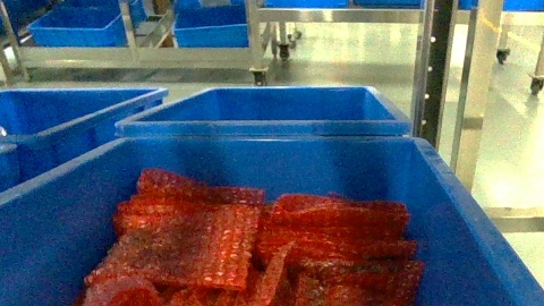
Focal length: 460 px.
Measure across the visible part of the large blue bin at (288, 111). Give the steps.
Real size ≈ 34.8 cm
Opposite edges: (145, 111), (400, 111)
Size in the image = 400 - 145 = 255 px
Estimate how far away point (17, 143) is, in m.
0.498
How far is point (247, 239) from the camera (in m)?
0.411
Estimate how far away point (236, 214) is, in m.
0.448
